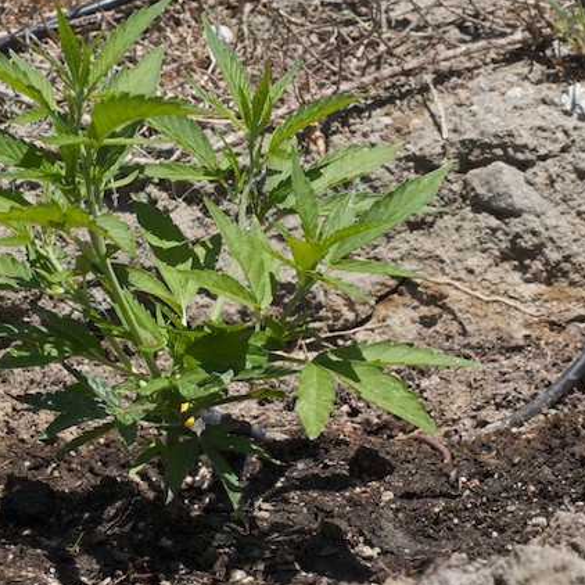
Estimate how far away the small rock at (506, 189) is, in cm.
369.3
